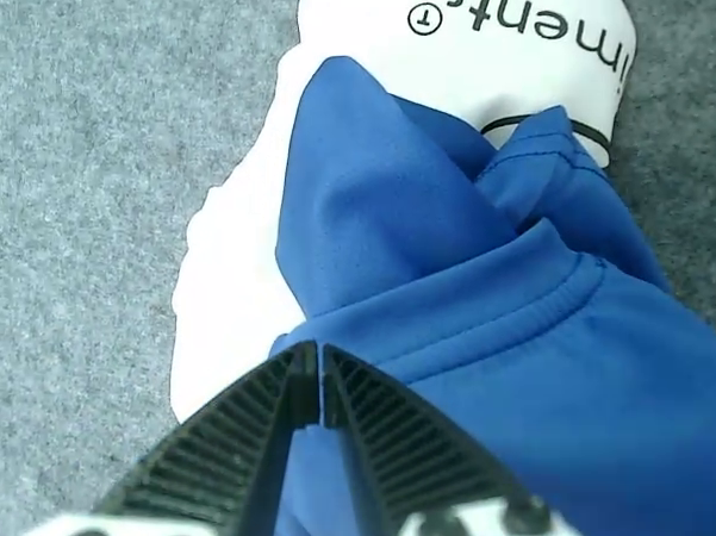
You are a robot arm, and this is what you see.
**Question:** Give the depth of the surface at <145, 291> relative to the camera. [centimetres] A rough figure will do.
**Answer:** 26

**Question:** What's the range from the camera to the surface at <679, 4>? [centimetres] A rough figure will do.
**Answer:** 20

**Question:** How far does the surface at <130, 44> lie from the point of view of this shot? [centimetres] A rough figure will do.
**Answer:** 25

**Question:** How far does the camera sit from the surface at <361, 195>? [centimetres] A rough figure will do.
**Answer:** 14

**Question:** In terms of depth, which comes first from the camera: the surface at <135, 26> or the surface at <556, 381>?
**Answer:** surface at <556, 381>

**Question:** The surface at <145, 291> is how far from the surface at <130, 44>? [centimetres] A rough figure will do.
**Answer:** 12

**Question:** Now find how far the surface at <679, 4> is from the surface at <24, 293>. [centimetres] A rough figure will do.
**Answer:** 32

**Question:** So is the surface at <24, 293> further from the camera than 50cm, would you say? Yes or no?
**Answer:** no

